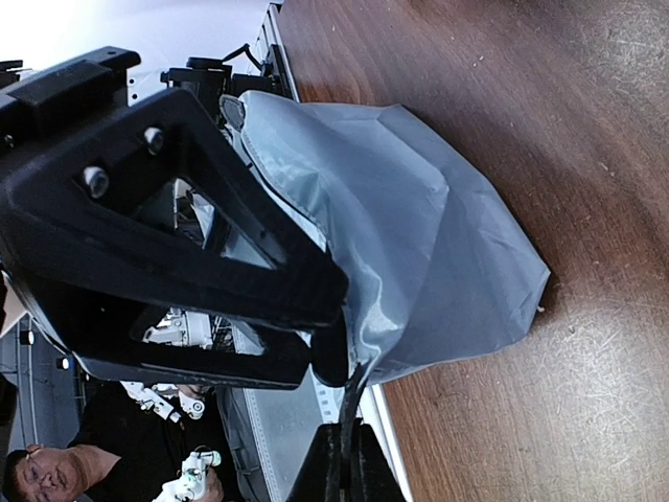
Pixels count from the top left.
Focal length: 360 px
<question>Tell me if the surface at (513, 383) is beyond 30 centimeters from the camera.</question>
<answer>No.</answer>
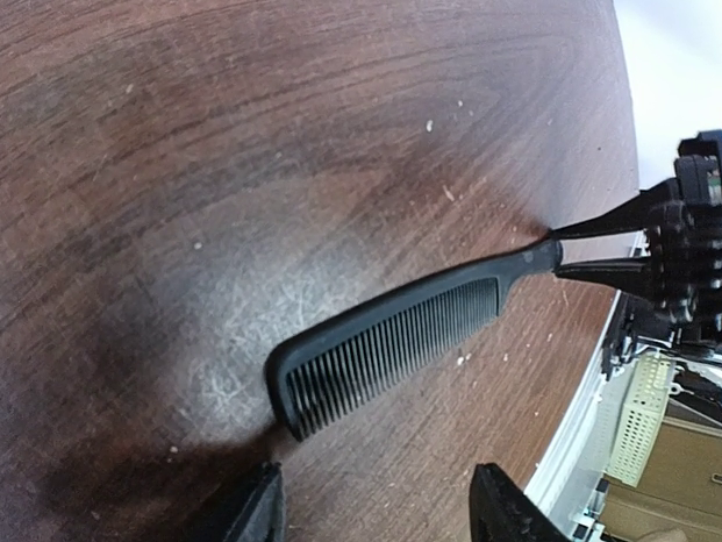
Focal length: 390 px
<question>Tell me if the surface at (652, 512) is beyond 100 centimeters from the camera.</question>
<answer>Yes.</answer>
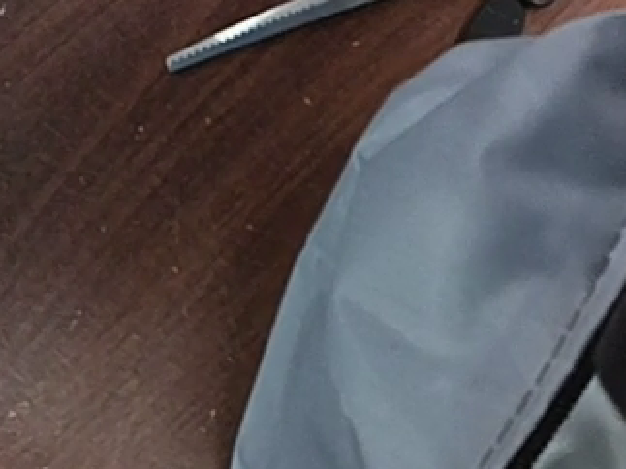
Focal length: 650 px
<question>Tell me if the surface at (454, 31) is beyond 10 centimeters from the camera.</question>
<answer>Yes.</answer>
